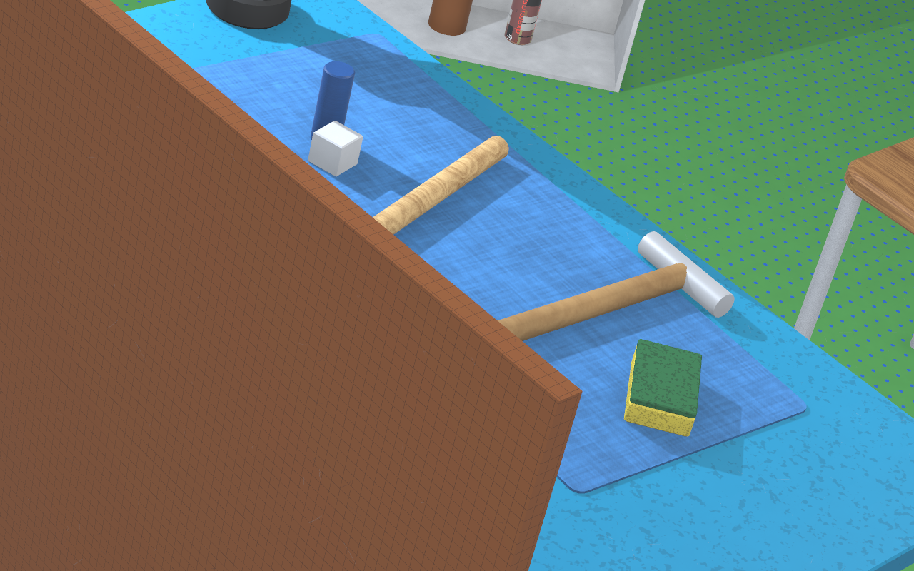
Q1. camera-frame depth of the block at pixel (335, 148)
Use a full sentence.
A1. Seen from the camera, the block at pixel (335, 148) lies at a depth of 2.18 m.

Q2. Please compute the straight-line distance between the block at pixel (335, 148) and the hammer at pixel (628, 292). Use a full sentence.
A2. The vector from the block at pixel (335, 148) to the hammer at pixel (628, 292) has a length of 0.32 m.

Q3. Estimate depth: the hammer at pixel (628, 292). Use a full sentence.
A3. Along the camera's viewing axis, the hammer at pixel (628, 292) is 2.11 m out.

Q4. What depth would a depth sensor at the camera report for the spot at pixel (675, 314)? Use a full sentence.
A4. The distance from the camera to the spot at pixel (675, 314) is 2.13 m.

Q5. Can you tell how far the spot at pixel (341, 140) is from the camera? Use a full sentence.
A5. From the viewpoint of this photo, the spot at pixel (341, 140) is 2.19 m away.

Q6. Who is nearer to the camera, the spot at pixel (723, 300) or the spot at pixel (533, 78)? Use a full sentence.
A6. From the camera's viewpoint, the closer of the spot at pixel (723, 300) and the spot at pixel (533, 78) is the spot at pixel (723, 300).

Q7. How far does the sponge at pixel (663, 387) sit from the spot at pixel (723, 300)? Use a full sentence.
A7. The spot at pixel (723, 300) and the sponge at pixel (663, 387) sit about 0.18 m from each other.

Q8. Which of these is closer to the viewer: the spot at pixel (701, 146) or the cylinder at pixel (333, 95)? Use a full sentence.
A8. Of the spot at pixel (701, 146) and the cylinder at pixel (333, 95), the lower depth value goes to the cylinder at pixel (333, 95).

